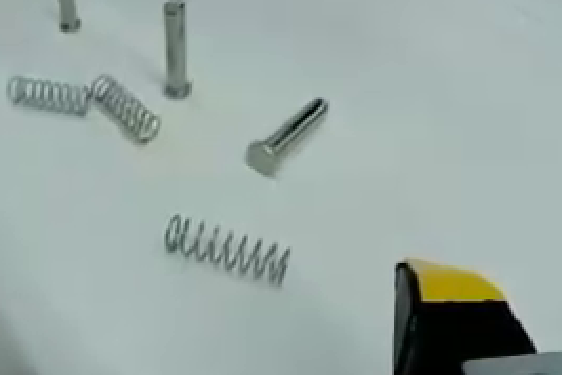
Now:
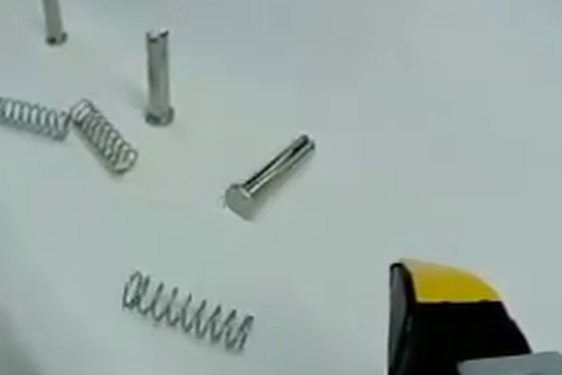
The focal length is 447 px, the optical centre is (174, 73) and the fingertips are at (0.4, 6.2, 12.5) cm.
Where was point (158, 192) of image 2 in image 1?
[180, 159]
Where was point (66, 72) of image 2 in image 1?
[81, 56]
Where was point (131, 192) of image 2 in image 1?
[154, 160]
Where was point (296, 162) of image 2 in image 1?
[313, 122]
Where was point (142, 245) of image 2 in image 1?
[169, 205]
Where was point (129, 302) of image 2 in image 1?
[172, 244]
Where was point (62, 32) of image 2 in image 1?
[75, 19]
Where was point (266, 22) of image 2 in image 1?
[271, 2]
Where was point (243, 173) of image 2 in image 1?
[263, 132]
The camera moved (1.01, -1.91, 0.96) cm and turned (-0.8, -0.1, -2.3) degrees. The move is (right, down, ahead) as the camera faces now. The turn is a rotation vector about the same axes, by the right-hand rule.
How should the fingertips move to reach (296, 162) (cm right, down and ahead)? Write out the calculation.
Match in image 1: (313, 122)
Lens distortion: small
With the camera's turn undone = (313, 122) rotated by (0.8, 0.1, 2.3) degrees = (312, 121)
Parallax in y = 121 - 162 = -41 px
Pixels from centre = 121 - 73 = 48 px
Depth = (focal length * move down - pixels from centre * move ahead) / parallax = (447 * (-1.91) - 48 * 0.96) / (-41) = (-853.77 - 46.08) / (-41) = -899.85 / (-41) = 21.9 cm
Right of the camera ≈ 6.3 cm
Down from the camera ≈ 4.6 cm
From the fingertips = (right, down, depth) - fingertips = (6.3, 4.6, 21.9) - (0.4, 6.2, 12.5) = (5.9, -1.6, 9.4) cm
Is that point where the fingertips would close? no
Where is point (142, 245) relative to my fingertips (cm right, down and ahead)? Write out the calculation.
Match in image 1: (169, 205)
Lens distortion: too large to triangulate
Depth by eye ≈ 19.1 cm
Right of the camera ≈ -1.5 cm
Down from the camera ≈ 7.8 cm
From the fingertips = (right, down, depth) - fingertips = (-1.5, 7.8, 19.1) - (0.4, 6.2, 12.5) = (-1.9, 1.6, 6.6) cm
Is that point where the fingertips would close? no
